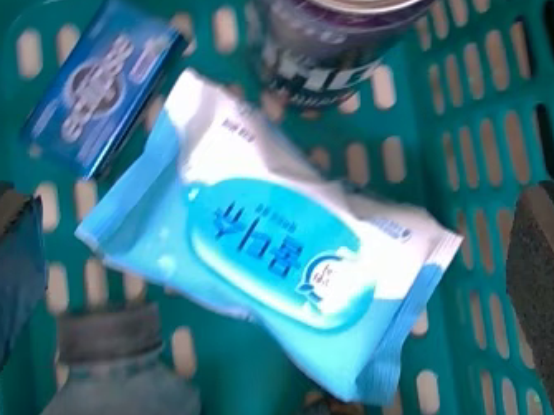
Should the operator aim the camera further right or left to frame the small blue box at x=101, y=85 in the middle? Left
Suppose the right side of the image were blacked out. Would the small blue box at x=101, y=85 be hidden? No
